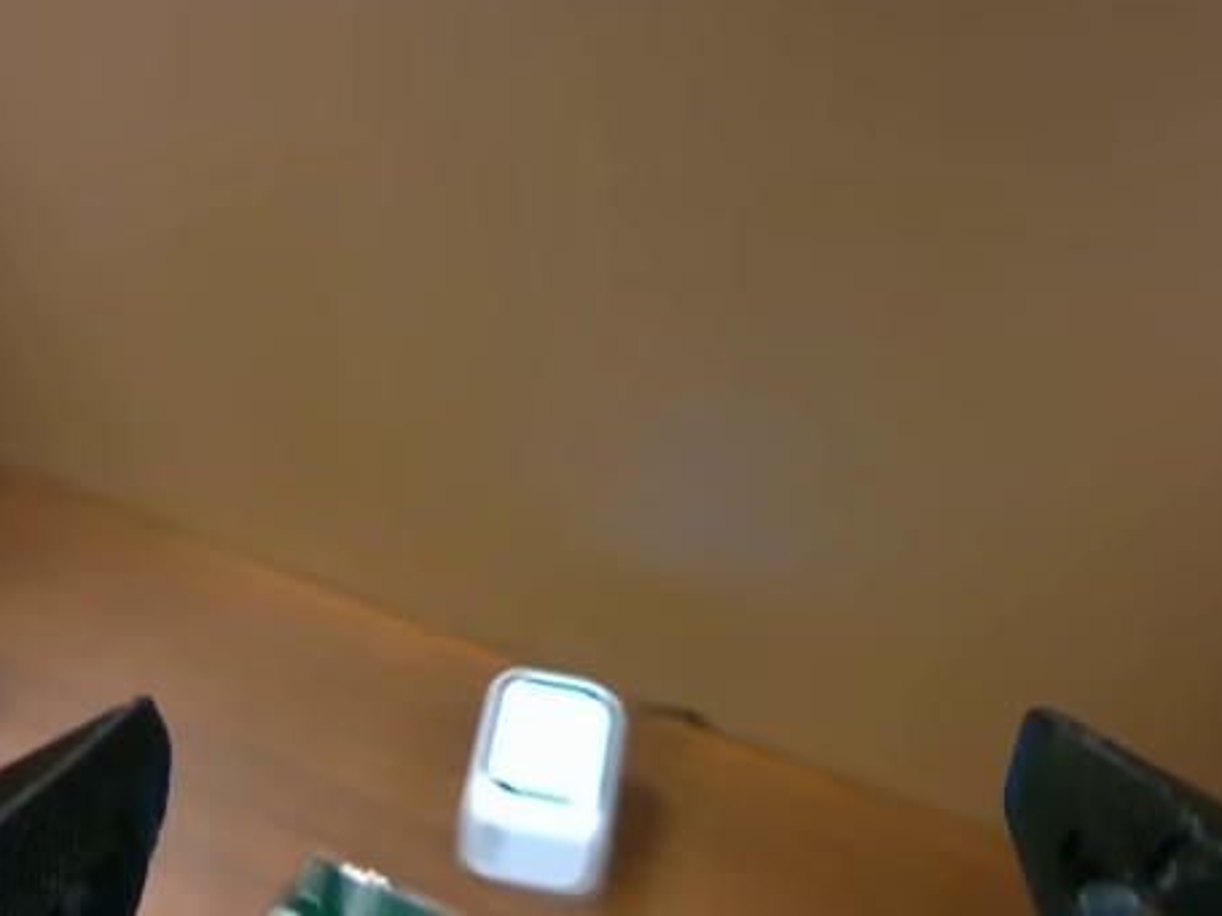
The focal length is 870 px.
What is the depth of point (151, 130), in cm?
61.1
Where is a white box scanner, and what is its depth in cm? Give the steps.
Location: (538, 807)
Opposite edges: (470, 769), (616, 793)
Size in pixels = √((616 - 470)² + (793 - 769)²) = 148 px
Physical size ≈ 9.7 cm
Distance = focal length · physical size / size in pixels = 870 · 9.7 / 148 = 57.0 cm
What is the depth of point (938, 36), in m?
0.417
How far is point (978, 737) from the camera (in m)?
0.616
